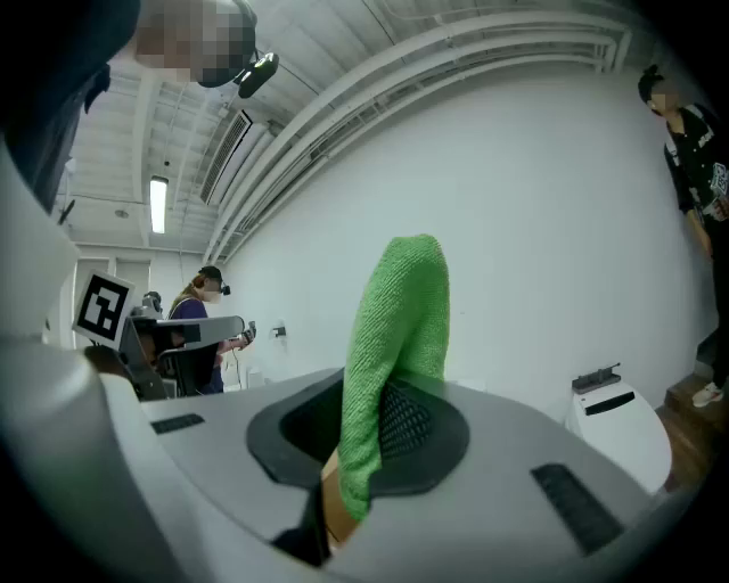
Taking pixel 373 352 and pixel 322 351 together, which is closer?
pixel 373 352

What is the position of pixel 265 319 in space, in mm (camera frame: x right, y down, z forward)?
(-1271, 427, 2013)

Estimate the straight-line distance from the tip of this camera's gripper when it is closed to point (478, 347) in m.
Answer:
0.949

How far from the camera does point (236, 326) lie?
20.0 centimetres

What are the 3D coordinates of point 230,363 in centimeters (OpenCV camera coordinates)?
(-227.5, 131.8, 233.4)

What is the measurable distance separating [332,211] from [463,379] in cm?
155.2

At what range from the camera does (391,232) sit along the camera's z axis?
1.092 m

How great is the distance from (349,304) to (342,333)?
0.772ft

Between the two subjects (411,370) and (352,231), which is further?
(352,231)

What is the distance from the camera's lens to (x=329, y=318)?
1.377m

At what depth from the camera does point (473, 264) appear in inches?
32.14

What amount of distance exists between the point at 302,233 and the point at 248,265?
55.51 inches

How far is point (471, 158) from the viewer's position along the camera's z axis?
79.7 cm

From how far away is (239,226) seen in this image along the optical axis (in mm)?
2152

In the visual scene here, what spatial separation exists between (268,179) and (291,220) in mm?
493

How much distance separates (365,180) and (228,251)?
3.127 meters

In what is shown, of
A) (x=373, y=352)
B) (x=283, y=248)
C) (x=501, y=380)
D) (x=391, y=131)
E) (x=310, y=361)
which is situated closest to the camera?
(x=373, y=352)

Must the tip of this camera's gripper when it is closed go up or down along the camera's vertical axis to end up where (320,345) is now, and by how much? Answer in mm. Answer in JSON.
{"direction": "down", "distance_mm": 466}

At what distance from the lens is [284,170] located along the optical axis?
1.455 metres

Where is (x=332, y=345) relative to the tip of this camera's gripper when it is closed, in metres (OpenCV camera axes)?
(-0.263, 0.435, 1.248)

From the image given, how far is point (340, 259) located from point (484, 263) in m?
0.987

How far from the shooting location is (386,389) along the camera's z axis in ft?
0.279

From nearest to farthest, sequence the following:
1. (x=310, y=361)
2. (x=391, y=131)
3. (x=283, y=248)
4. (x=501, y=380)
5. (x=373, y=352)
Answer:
(x=373, y=352)
(x=501, y=380)
(x=391, y=131)
(x=310, y=361)
(x=283, y=248)

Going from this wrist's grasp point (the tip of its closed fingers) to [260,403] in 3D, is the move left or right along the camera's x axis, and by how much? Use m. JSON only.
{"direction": "left", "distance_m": 0.035}

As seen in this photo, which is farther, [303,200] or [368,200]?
[303,200]

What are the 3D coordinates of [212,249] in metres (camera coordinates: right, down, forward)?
(-2.764, -0.658, 2.482)

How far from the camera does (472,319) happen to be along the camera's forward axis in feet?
2.661
